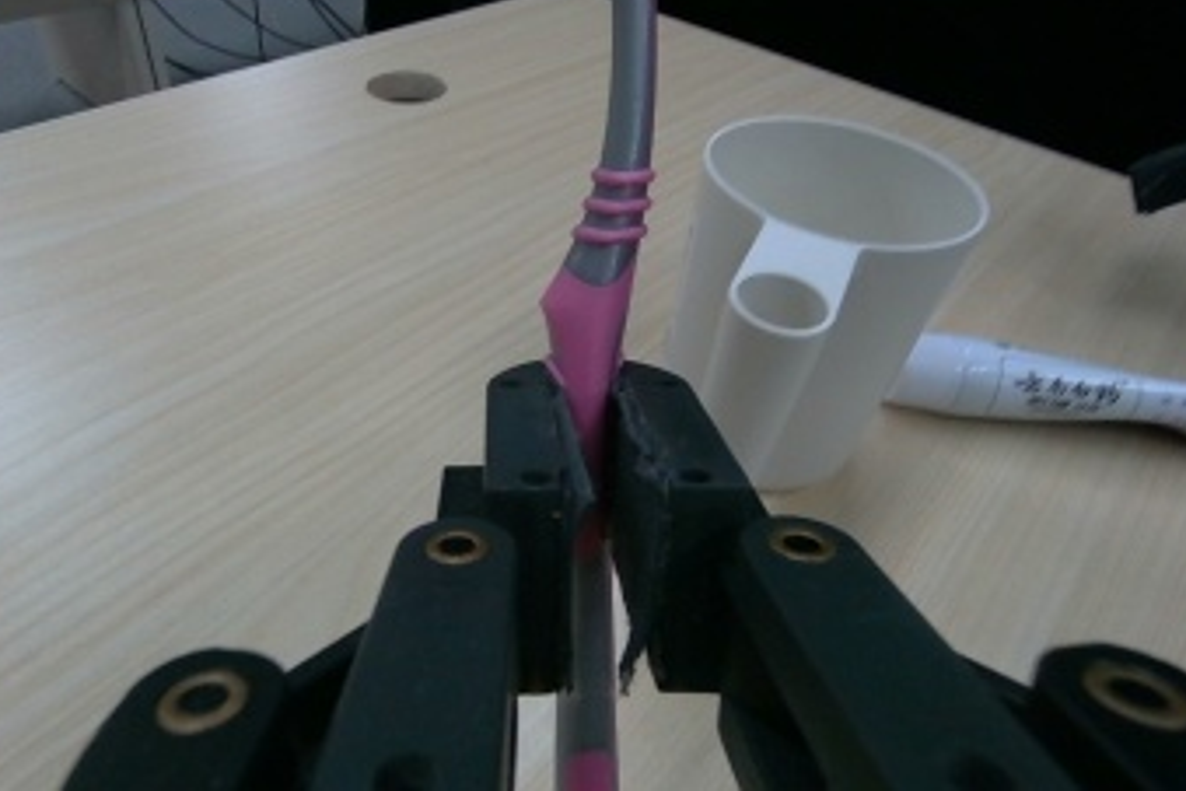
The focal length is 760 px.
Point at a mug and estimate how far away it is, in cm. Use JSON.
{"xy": [837, 218], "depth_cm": 24.5}
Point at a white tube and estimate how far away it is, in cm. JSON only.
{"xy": [970, 379], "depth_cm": 26.3}
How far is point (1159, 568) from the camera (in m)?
0.24
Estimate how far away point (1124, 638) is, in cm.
21.9
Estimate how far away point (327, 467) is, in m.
0.24
